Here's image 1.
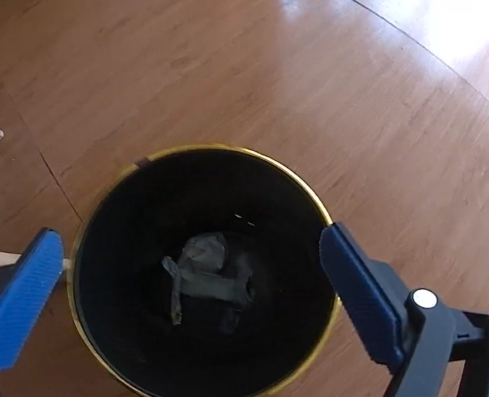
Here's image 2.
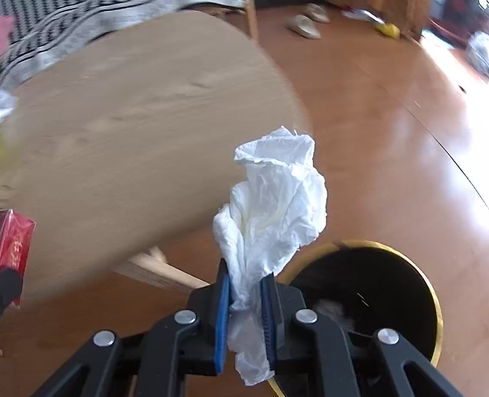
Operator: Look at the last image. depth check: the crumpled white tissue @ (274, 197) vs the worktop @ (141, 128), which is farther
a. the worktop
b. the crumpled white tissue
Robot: a. the worktop
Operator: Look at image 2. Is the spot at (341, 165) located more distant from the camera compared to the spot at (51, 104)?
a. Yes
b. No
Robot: a. Yes
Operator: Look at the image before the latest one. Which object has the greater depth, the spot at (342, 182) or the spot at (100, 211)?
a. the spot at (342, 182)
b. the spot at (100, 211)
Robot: a. the spot at (342, 182)
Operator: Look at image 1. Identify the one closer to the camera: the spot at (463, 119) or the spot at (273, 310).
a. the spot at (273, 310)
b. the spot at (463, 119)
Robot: a. the spot at (273, 310)
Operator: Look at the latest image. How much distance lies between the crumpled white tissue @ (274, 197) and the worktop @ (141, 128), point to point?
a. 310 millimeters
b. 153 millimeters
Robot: b. 153 millimeters
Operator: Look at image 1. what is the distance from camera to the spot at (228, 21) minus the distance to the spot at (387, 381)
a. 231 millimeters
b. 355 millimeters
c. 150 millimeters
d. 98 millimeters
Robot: a. 231 millimeters
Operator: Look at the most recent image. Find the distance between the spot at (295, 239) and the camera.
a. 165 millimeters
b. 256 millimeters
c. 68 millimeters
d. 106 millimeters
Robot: d. 106 millimeters
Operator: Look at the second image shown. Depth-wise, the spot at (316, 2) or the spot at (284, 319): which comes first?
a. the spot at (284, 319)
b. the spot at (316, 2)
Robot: a. the spot at (284, 319)
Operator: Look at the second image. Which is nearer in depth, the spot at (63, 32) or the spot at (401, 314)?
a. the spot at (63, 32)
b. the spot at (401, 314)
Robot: b. the spot at (401, 314)
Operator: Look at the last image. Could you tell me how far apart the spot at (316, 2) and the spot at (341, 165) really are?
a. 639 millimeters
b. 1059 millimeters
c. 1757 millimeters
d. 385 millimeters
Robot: c. 1757 millimeters
